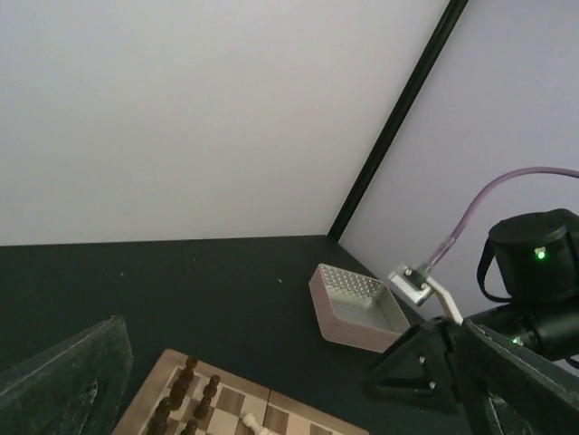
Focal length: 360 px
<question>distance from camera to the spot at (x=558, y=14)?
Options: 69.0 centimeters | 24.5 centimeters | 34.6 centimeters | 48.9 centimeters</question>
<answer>69.0 centimeters</answer>
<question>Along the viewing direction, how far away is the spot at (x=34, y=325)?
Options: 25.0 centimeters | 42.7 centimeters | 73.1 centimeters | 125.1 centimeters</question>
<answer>42.7 centimeters</answer>
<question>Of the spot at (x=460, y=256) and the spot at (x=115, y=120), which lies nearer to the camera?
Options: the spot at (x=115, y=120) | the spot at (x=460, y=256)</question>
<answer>the spot at (x=115, y=120)</answer>
